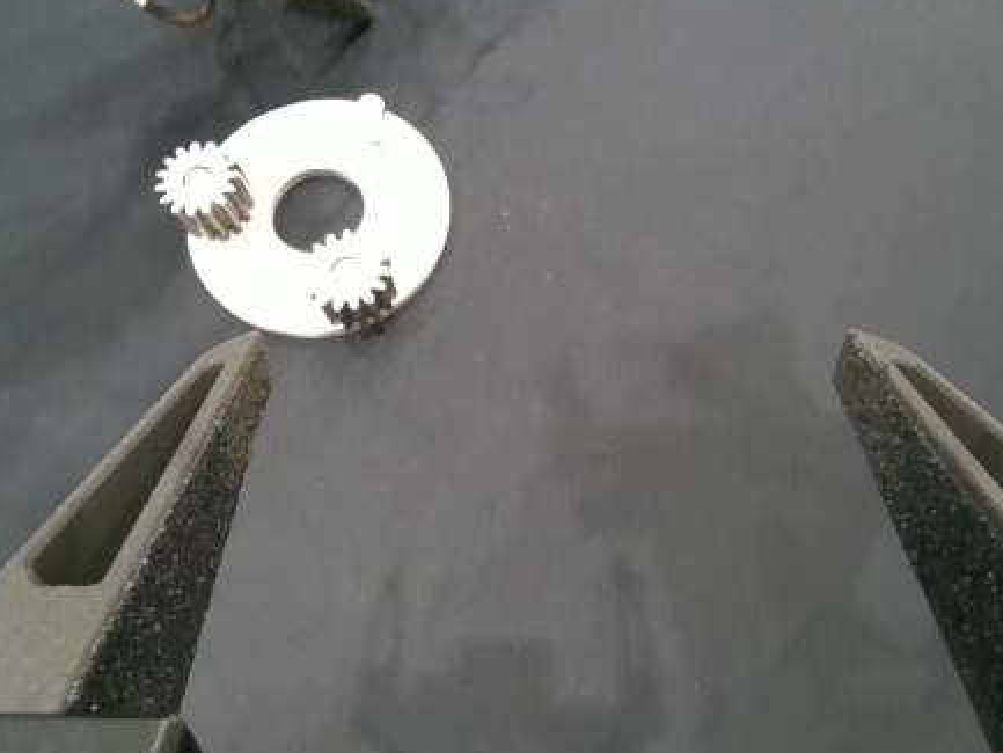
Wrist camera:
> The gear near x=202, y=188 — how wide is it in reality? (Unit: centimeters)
Roughly 4.7 centimeters.
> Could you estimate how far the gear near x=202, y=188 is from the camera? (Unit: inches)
Roughly 14.8 inches.
